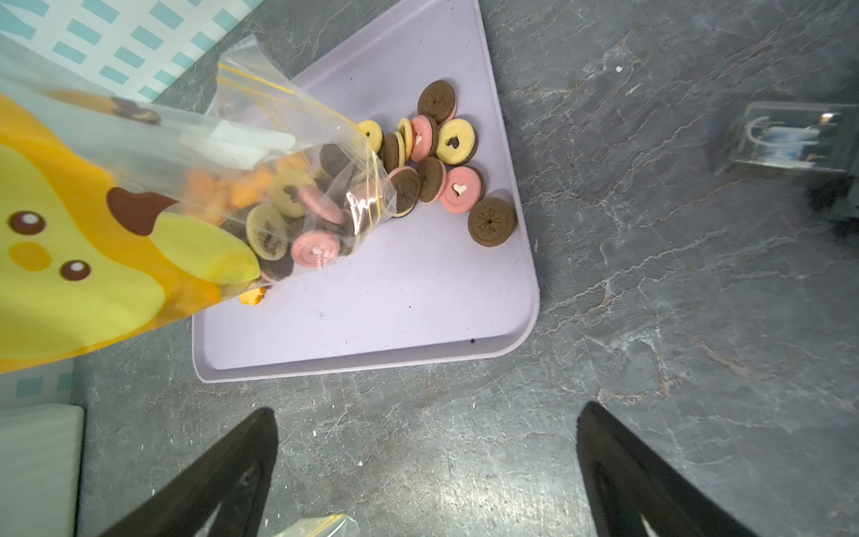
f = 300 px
[request] How much space is there between your fingertips and the tray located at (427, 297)?
[reply] ~0.132 m
